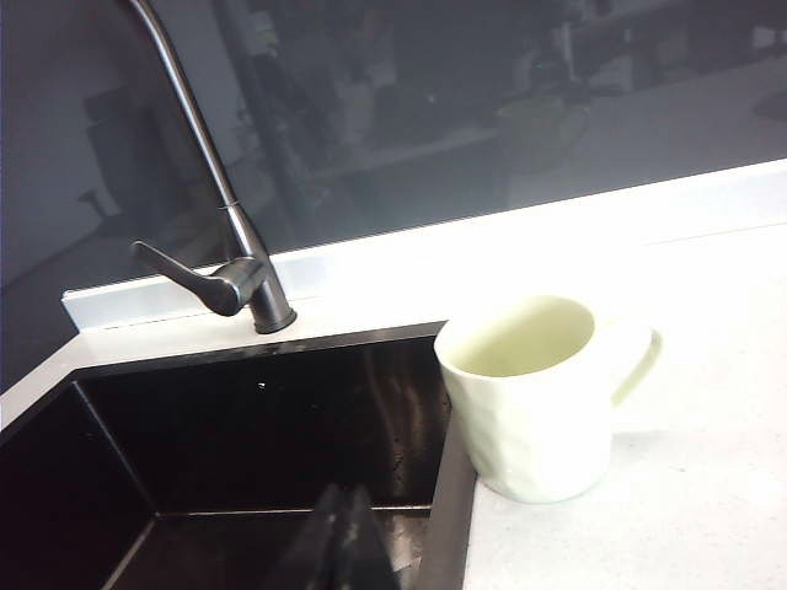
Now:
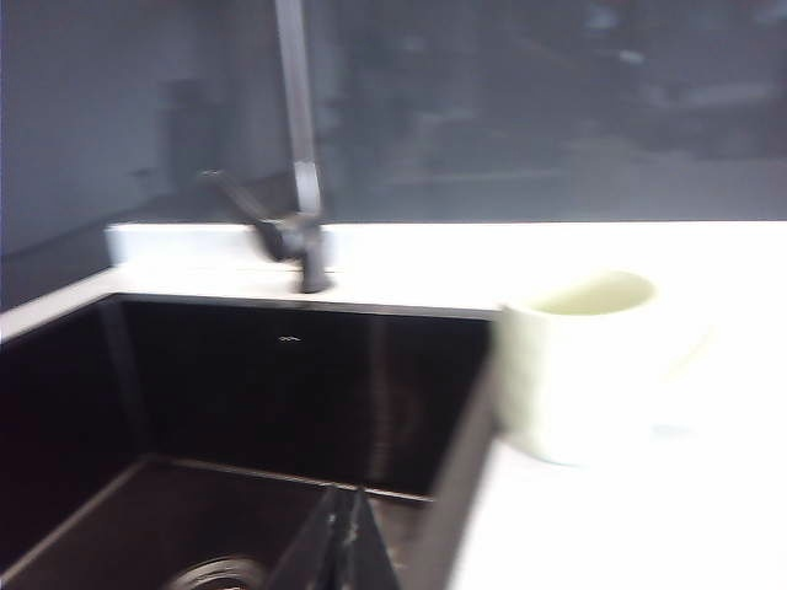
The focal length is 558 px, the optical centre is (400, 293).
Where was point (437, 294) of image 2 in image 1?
[400, 307]
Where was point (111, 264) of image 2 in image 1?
[77, 331]
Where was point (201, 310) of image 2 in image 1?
[170, 373]
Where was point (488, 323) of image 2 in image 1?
hidden
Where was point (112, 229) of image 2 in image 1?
[68, 297]
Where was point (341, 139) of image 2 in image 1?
[269, 165]
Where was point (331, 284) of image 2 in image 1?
[295, 315]
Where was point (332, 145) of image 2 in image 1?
[262, 173]
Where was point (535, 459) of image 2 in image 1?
[516, 502]
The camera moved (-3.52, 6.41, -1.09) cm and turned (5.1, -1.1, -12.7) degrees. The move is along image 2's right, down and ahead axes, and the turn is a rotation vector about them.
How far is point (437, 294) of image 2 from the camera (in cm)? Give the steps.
In image 1: (400, 307)
Lens distortion: small
Without the rotation = (400, 307) rotated by (-5.1, 1.1, 12.7) degrees = (402, 357)
Disparity in y = 357 - 294 = 63 px
Pixels from centre = 357 - 293 = 64 px
Depth = (focal length × move down - pixels from centre × move ahead) / disparity = (558 × 6.41 - 64 × (-1.09)) / 63 = (3576.78 - (-69.76)) / 63 = 3646.54 / 63 = 57.9 cm
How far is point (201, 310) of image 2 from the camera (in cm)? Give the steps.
In image 1: (170, 373)
Lens distortion: small
Without the rotation = (170, 373) rotated by (-5.1, 1.1, 12.7) degrees = (162, 371)
Disparity in y = 371 - 310 = 61 px
Pixels from centre = 371 - 293 = 78 px
Depth = (focal length × move down - pixels from centre × move ahead) / disparity = (558 × 6.41 - 78 × (-1.09)) / 61 = (3576.78 - (-85.02)) / 61 = 3661.8 / 61 = 60.0 cm
